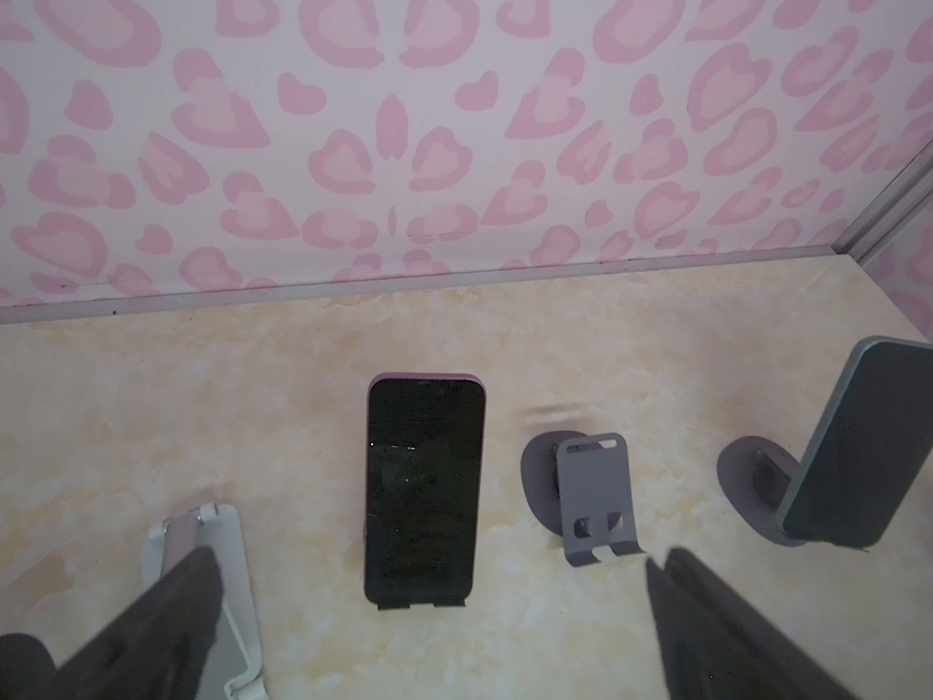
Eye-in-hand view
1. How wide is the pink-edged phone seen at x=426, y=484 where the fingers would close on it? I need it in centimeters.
7.0 centimeters
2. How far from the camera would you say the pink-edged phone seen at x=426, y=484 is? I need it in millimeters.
284 millimeters
